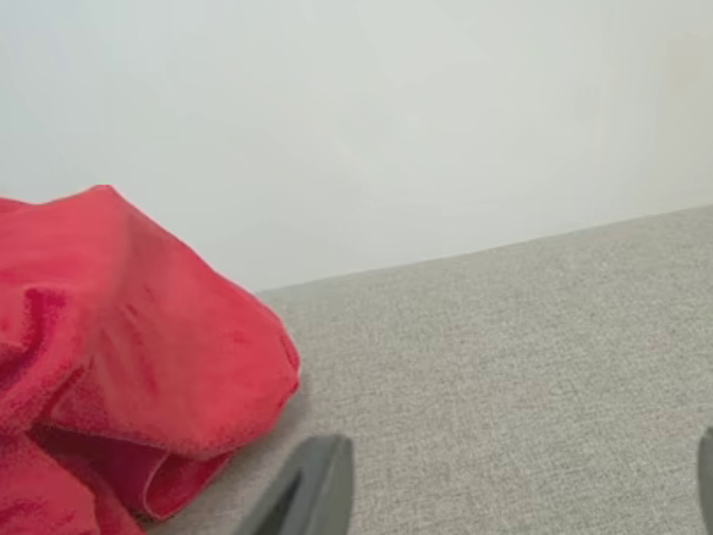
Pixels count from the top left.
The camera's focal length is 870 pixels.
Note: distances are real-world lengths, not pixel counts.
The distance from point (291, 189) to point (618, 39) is 25.4 cm.
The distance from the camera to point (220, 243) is 66.3 cm.
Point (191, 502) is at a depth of 29.7 cm.
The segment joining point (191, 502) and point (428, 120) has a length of 40.2 cm.
